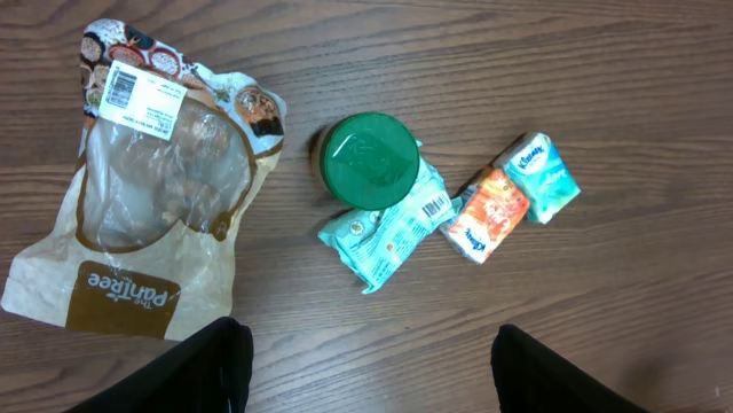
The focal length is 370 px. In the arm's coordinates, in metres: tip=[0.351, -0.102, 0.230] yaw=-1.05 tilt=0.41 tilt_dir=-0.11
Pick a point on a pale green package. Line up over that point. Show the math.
Pale green package: at (375, 236)
Going straight down, the gripper lands at: (299, 210)
Offset right in the picture: about 0.058 m
Offset up in the picture: about -0.017 m
Picture right, in the arm's axes = (cos(yaw), sin(yaw)) = (cos(-1.05), sin(-1.05)) = (0.498, -0.867)
Picture up, in the arm's axes = (-sin(yaw), cos(yaw)) = (0.867, 0.498)
Move = offset right * picture right + offset up * picture up = 0.058 * (0.498, -0.867) + (-0.017) * (0.867, 0.498) = (0.014, -0.059) m
Goal = tip + move = (0.351, -0.102) + (0.014, -0.059) = (0.365, -0.161) m
Length of the move = sqrt(0.014^2 + (-0.059)^2) = 0.061 m
Lined up before moving (within 0.02 m)? 0.061 >= 0.02, so no
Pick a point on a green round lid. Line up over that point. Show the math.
Green round lid: at (370, 155)
Going straight down, the gripper lands at: (299, 210)
Offset right in the picture: about 0.041 m
Offset up in the picture: about 0.048 m
Picture right, in the arm's axes = (cos(yaw), sin(yaw)) = (cos(-1.05), sin(-1.05)) = (0.498, -0.867)
Picture up, in the arm's axes = (-sin(yaw), cos(yaw)) = (0.867, 0.498)
Move = offset right * picture right + offset up * picture up = 0.041 * (0.498, -0.867) + 0.048 * (0.867, 0.498) = (0.062, -0.012) m
Goal = tip + move = (0.351, -0.102) + (0.062, -0.012) = (0.413, -0.114) m
Length of the move = sqrt(0.062^2 + (-0.012)^2) = 0.063 m
Lined up before moving (within 0.02 m)? 0.063 >= 0.02, so no
